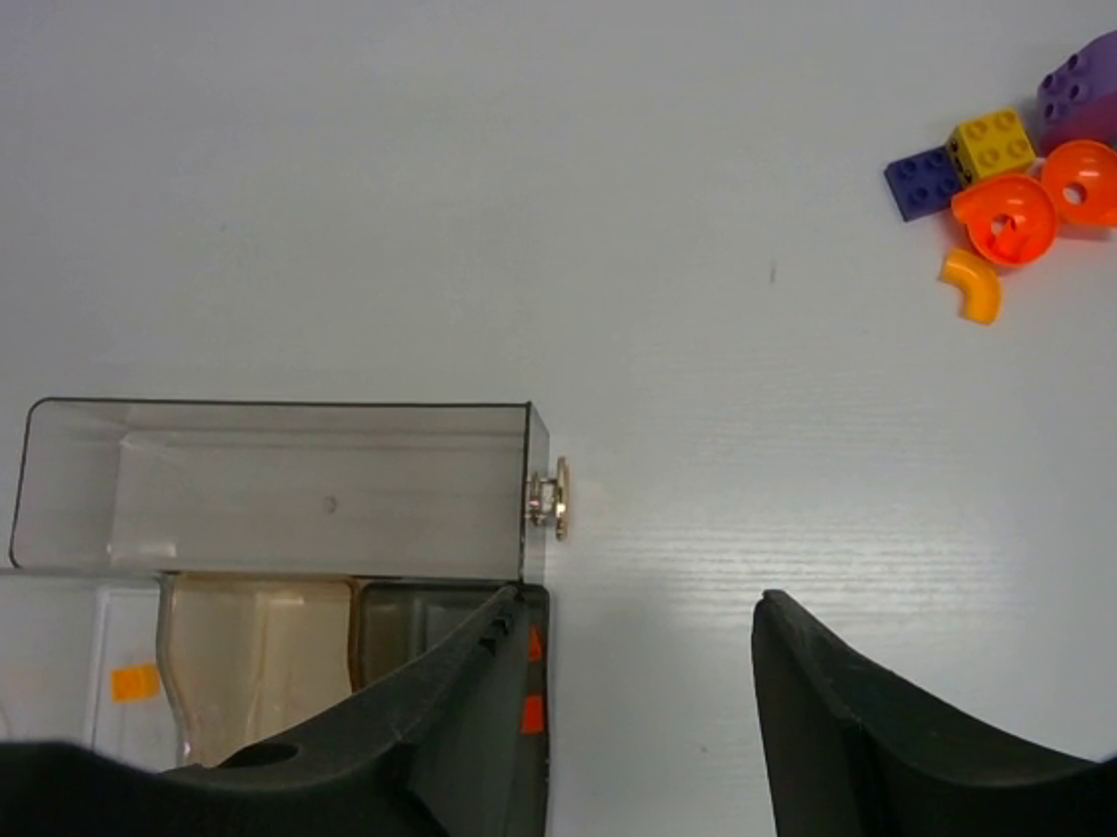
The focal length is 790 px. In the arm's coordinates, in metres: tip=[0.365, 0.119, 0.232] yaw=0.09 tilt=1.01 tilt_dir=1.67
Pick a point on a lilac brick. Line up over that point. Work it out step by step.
Lilac brick: at (1104, 90)
Where the gripper would land: (649, 615)
Gap right in the picture ≈ 0.221 m
Gap up in the picture ≈ 0.244 m
Picture right, in the arm's axes = (cos(yaw), sin(yaw)) = (cos(0.09), sin(0.09)) = (0.996, 0.090)
Picture up, in the arm's axes = (-sin(yaw), cos(yaw)) = (-0.090, 0.996)
Move = gap right × picture right + gap up × picture up = 0.221 × (0.996, 0.090) + 0.244 × (-0.090, 0.996) = (0.198, 0.263) m
New position = tip + move = (0.365, 0.119) + (0.198, 0.263) = (0.563, 0.382) m
Distance to move = √(0.198² + 0.263²) = 0.329 m
Lined up before the move (within 0.02 m)? 0.329 ≥ 0.02, so no
